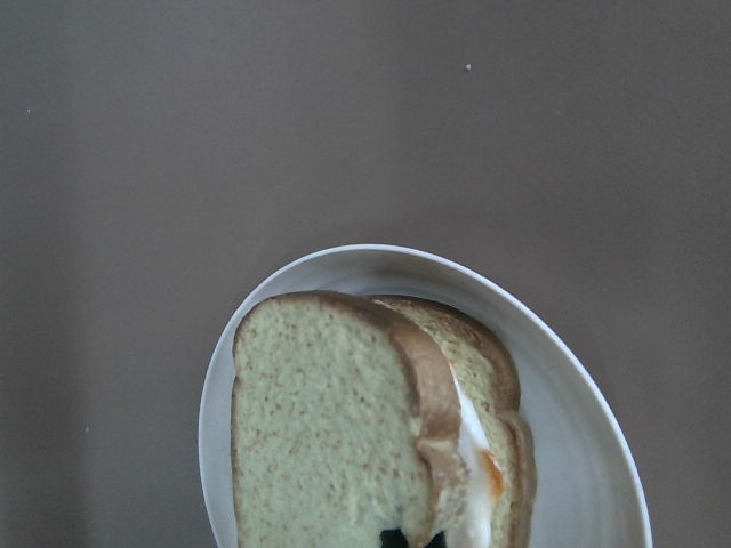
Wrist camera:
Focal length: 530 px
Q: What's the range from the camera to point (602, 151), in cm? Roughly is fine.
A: 18 cm
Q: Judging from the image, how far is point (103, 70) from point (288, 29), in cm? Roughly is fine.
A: 15 cm
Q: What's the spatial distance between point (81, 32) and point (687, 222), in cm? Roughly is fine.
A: 36 cm
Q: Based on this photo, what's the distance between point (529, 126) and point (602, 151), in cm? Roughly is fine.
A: 3 cm
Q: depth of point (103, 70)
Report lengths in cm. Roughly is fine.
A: 33 cm
